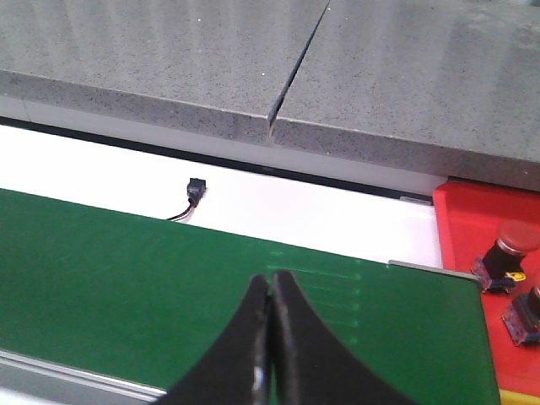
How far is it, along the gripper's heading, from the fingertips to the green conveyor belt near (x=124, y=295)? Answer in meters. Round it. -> I'd say 0.18 meters.
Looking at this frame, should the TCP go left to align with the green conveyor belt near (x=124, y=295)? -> Yes
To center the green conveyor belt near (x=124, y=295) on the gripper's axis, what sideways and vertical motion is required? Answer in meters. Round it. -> The gripper should go 0.12 meters to the left and 0.12 meters down.
